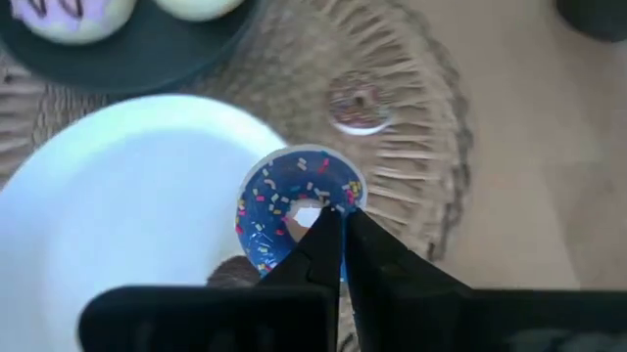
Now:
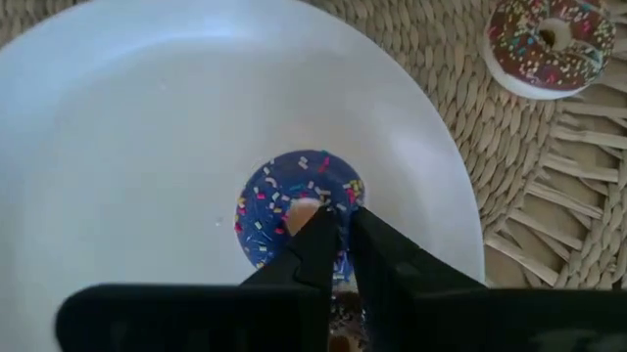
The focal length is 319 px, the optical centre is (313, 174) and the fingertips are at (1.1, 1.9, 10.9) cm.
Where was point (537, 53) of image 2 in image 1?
[350, 109]
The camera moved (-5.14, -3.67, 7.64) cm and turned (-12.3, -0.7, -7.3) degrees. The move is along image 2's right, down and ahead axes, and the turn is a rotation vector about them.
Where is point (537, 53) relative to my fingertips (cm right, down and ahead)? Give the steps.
In image 1: (350, 109)
Lens distortion: small
Corrected for the turn = (350, 109) rotated by (12.3, 0.7, 7.3) degrees = (370, 39)
Shift in x = 370 - 537 = -167 px
Pixels from centre = 370 - 313 = 57 px
Depth = (focal length · move right - pixels from centre · move ahead) / shift = (319 · (-5.14) - 57 · 7.64) / (-167) = (-1639.66 - 435.48) / (-167) = -2075.14 / (-167) = 12.4 cm
Right of the camera = (x - centre x) · depth / focal length = (537 - 313) · 12.4 / 319 = 8.7 cm
Down from the camera = (y - centre y) · depth / focal length = (53 - 174) · 12.4 / 319 = -4.7 cm
Offset = (right, down, depth) - fingertips = (8.7, -4.7, 12.4) - (1.1, 1.9, 10.9) = (7.6, -6.6, 1.5) cm
Would closing now pinch that exact spot? no
